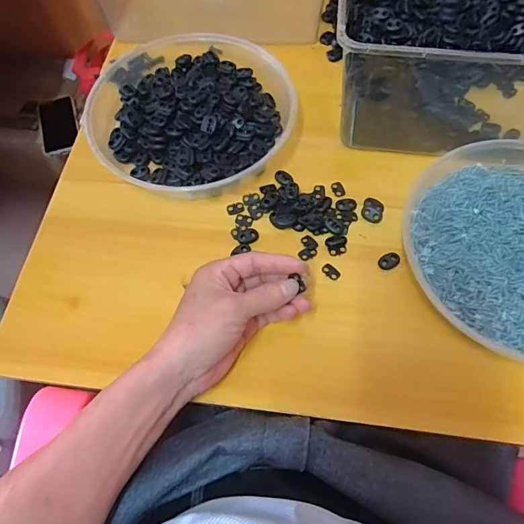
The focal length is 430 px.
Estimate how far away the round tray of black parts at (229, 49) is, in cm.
49.9
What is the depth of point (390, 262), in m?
0.420
